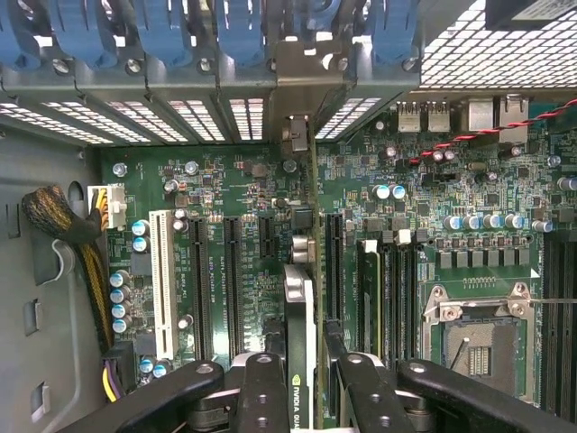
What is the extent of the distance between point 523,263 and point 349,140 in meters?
0.137

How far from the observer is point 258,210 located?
21.6 centimetres

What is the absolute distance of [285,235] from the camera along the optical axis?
0.218 meters

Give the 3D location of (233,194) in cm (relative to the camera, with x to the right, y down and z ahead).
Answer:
(-3.2, -1.6, 21.5)

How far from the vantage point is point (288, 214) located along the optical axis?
0.714ft

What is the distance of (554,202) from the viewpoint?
0.748 ft

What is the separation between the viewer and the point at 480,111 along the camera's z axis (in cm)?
19.4

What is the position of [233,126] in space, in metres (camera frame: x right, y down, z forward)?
(-0.025, -0.043, 0.163)

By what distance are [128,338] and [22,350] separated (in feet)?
0.225

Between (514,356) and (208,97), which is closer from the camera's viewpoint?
(208,97)

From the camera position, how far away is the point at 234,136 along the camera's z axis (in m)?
0.189

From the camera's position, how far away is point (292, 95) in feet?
0.379

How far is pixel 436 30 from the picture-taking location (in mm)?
112

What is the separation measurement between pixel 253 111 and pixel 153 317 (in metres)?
0.144

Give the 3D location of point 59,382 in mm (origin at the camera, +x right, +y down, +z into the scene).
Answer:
(-111, 79, 171)

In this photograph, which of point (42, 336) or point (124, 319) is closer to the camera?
point (42, 336)

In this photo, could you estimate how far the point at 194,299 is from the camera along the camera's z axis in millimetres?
214

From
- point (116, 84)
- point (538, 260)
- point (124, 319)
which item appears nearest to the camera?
point (116, 84)

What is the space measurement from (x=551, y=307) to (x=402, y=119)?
161 millimetres

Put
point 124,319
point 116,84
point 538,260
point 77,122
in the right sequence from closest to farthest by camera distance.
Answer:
point 116,84
point 77,122
point 124,319
point 538,260

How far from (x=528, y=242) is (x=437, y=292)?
0.226 ft

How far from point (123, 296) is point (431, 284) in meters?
0.189
